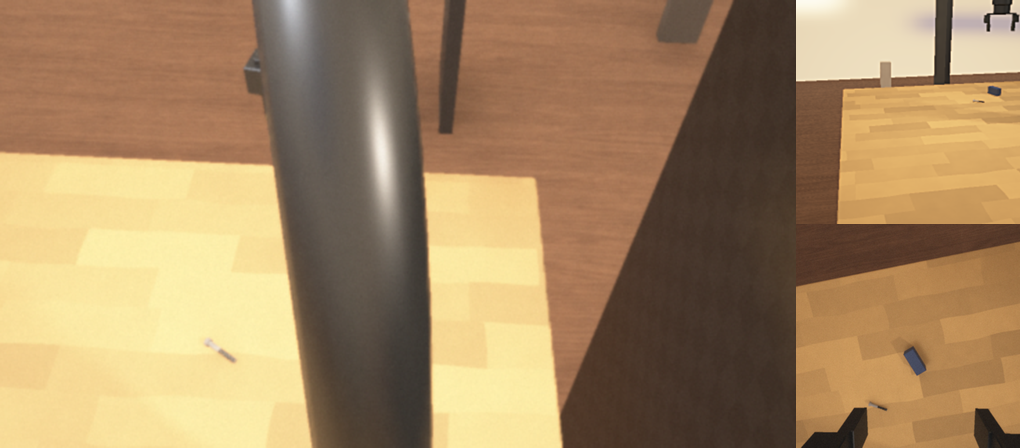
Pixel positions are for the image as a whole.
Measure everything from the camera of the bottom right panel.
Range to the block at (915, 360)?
345 mm, roughly.
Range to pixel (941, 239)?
1204 mm, roughly.
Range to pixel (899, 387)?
386 mm, roughly.
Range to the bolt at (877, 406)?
387 mm, roughly.
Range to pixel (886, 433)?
403 mm, roughly.
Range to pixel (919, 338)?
368 mm, roughly.
